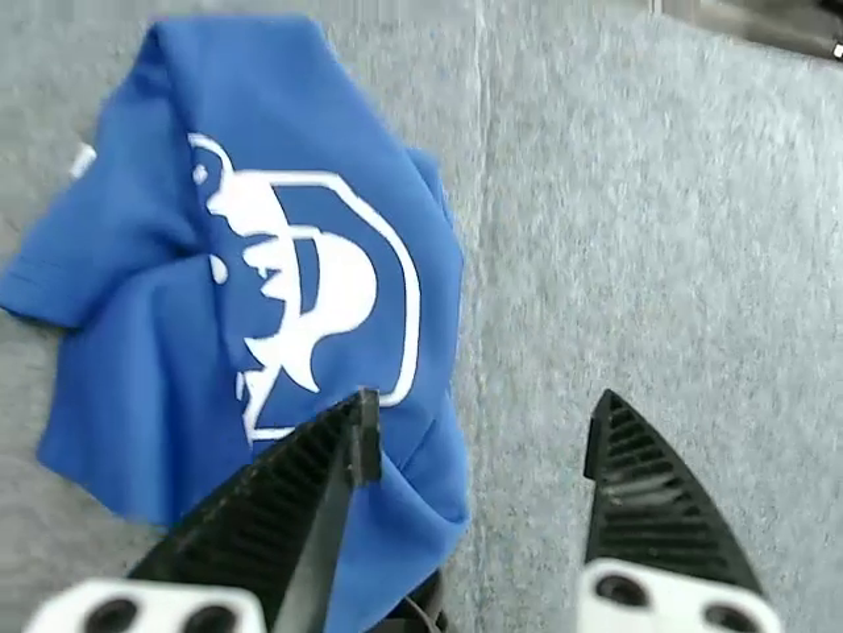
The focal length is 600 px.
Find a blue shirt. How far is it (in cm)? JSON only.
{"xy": [250, 260], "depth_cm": 22.4}
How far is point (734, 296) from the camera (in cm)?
35.5
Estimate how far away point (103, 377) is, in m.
0.222
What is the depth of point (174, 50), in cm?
23.3
